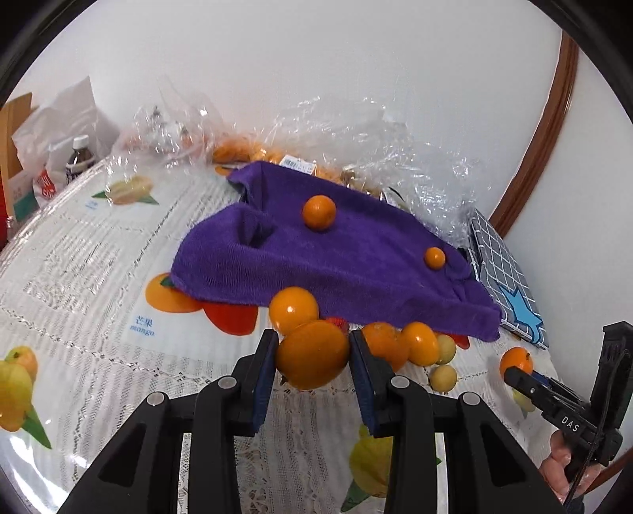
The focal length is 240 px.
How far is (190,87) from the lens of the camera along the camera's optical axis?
0.329 meters

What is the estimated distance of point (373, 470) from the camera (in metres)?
0.107

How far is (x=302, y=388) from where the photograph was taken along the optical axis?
0.362 feet

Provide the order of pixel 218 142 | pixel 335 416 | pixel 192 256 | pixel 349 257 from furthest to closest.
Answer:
1. pixel 218 142
2. pixel 349 257
3. pixel 192 256
4. pixel 335 416

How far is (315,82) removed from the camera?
0.366 metres

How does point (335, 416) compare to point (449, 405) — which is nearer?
point (449, 405)

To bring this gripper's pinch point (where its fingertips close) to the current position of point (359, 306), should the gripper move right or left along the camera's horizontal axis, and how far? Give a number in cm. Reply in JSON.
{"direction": "right", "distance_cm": 3.7}

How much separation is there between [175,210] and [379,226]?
287mm

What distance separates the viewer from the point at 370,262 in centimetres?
27.4

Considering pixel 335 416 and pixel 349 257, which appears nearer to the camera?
pixel 335 416

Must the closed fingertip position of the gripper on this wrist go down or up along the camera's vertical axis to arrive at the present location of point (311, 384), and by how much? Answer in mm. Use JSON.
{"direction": "down", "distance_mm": 18}

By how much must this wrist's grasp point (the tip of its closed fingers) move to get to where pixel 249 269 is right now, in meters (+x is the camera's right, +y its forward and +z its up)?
(-0.042, 0.030, 0.038)

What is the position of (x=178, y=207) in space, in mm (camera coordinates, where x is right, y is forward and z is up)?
(-143, 224, 71)

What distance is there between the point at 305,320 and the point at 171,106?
346 mm

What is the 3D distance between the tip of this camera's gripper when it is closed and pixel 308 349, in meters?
0.025

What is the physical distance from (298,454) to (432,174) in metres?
0.459

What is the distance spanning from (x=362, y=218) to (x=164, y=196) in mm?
276

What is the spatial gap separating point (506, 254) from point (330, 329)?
0.579 metres

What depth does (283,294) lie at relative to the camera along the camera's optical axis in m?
0.160

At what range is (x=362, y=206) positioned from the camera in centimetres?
35.7

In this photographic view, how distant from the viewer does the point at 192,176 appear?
28.3cm

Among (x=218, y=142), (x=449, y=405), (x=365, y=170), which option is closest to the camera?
(x=449, y=405)

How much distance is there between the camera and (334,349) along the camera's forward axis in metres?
0.108

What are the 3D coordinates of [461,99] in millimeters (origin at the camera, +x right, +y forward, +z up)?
(356, 384, 419)

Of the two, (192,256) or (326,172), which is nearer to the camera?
(192,256)

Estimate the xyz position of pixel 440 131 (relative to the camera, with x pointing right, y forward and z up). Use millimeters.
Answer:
(304, 446, 341)

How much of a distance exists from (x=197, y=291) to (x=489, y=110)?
733 mm
